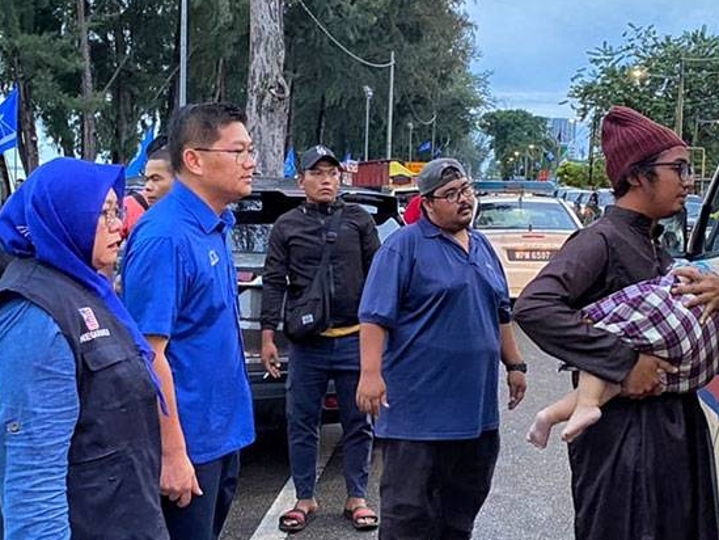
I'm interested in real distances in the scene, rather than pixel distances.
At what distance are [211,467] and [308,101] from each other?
2927 centimetres

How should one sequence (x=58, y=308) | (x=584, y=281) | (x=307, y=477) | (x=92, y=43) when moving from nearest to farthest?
(x=58, y=308), (x=584, y=281), (x=307, y=477), (x=92, y=43)

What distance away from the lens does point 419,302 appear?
3.62 metres

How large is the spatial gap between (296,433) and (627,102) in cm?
3001

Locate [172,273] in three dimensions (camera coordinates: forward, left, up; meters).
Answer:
(2.63, 0.54, -0.01)

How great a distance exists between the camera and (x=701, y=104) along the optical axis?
32489 mm

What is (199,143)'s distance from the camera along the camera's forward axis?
9.15 ft

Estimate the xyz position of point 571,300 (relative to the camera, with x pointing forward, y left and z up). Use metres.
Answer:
(2.36, -0.56, -0.08)

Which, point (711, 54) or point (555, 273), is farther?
point (711, 54)

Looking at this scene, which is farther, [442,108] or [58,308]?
[442,108]

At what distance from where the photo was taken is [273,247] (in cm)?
459

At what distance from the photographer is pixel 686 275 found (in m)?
2.21

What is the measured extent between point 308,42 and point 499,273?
25618mm

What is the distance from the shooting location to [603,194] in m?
21.0

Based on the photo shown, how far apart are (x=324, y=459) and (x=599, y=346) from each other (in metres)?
3.67

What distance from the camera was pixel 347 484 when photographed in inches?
182

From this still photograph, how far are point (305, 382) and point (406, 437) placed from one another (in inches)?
42.3

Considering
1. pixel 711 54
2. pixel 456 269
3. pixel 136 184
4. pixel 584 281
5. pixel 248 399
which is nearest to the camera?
pixel 584 281

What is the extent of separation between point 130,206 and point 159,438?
3.03 meters

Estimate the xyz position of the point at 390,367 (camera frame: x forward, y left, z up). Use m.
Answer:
(3.67, -0.13, -0.40)

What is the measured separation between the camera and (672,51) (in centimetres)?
3379

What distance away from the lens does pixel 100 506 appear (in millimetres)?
2011

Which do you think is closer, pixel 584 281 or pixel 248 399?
pixel 584 281
